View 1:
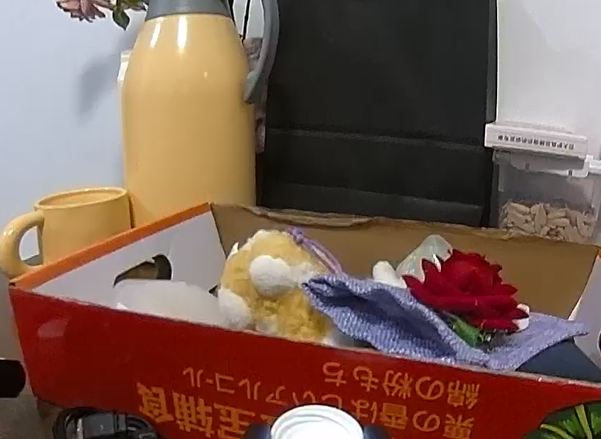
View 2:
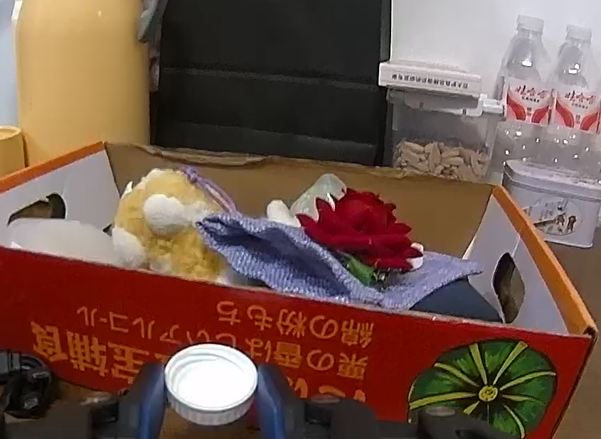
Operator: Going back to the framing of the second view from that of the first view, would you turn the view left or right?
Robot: Right.
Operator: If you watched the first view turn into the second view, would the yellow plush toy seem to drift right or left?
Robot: Left.
